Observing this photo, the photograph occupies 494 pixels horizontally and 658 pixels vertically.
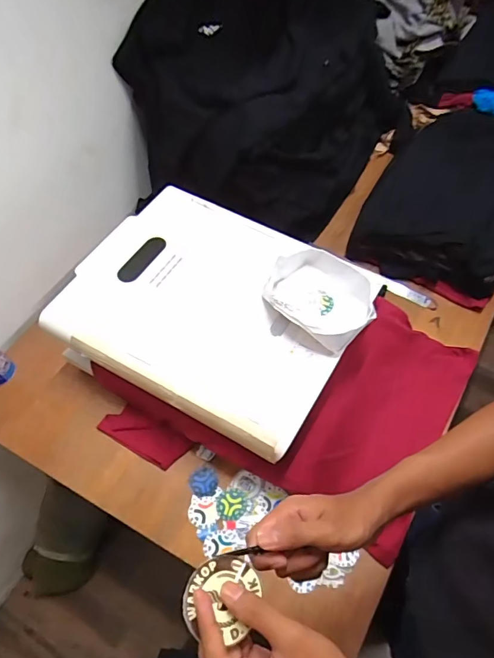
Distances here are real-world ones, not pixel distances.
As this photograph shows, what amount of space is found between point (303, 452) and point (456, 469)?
32.6 cm

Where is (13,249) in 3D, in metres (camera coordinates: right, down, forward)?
(-0.519, -0.171, 1.035)

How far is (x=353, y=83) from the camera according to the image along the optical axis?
113.4cm

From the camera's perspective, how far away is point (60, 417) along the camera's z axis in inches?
34.32

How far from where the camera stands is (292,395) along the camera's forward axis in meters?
0.69

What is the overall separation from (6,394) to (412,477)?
83.4cm

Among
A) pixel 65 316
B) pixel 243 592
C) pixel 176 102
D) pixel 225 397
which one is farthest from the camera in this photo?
pixel 176 102

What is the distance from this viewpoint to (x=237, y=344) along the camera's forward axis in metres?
0.75

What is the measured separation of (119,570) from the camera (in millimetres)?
1406

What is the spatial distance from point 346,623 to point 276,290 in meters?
0.57

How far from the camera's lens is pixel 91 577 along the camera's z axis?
1379mm

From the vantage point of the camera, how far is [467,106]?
55.45 inches

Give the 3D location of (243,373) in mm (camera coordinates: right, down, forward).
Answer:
(-5, 78, 721)

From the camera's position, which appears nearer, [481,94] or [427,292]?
[427,292]

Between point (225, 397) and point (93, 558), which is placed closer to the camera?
point (225, 397)

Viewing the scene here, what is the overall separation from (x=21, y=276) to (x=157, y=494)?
2.002 feet

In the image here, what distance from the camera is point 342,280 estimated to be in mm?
780

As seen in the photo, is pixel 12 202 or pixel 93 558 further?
pixel 93 558

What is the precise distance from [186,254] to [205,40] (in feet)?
1.55

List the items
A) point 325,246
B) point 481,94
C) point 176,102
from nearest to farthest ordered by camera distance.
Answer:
1. point 176,102
2. point 325,246
3. point 481,94

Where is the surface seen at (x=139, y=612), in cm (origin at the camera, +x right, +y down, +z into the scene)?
(-36.0, 95.0, 135.8)

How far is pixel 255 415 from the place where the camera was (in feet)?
2.20

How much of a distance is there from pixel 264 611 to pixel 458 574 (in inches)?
8.76
